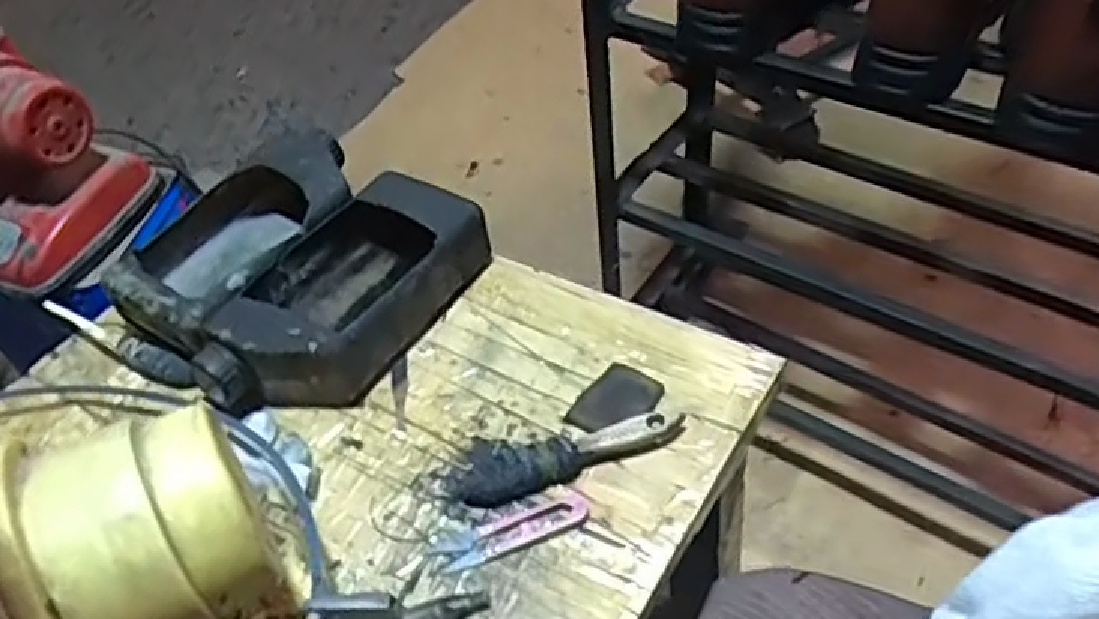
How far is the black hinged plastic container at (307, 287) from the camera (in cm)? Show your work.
Opposite edges: (428, 182), (215, 406)
Actual span parallel to the image plane ≈ 24.6 cm
Apparent span = √((428 − 215)² + (406 − 182)²) = 309 px
Focal length ≈ 870 px
Distance = focal length × actual span / apparent span = 870 × 24.6 / 309 = 69.3 cm
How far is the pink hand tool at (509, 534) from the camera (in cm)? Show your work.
Opposite edges: (438, 570), (589, 512)
Actual span parallel to the image plane ≈ 10.2 cm
Apparent span = √((589 − 438)² + (570 − 512)²) = 162 px
Distance = focal length × actual span / apparent span = 870 × 10.2 / 162 = 54.8 cm
